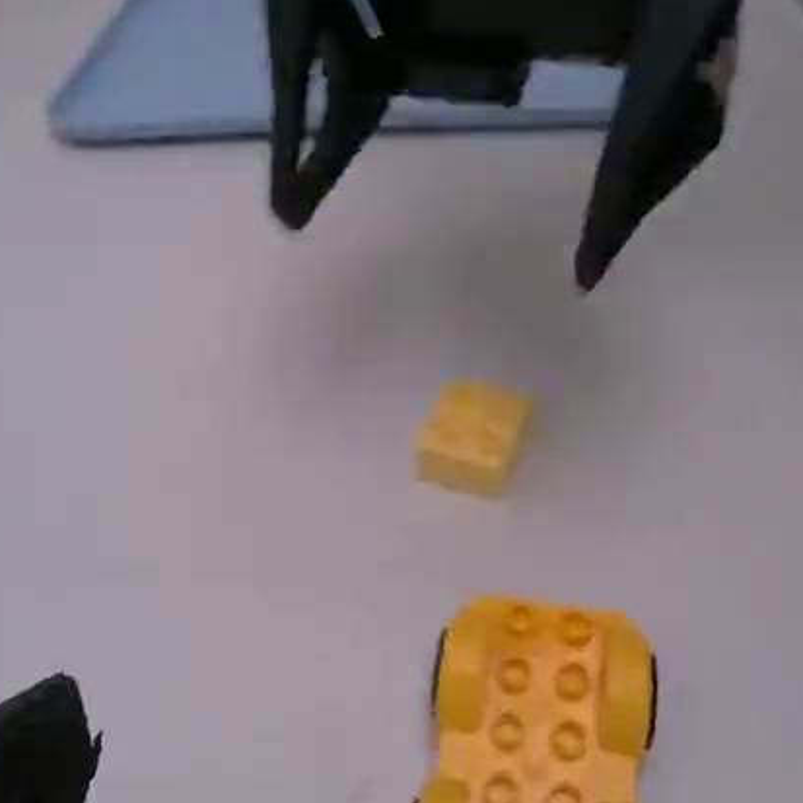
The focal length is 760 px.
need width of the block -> about 1.4 inches
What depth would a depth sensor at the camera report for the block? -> about 10.7 inches
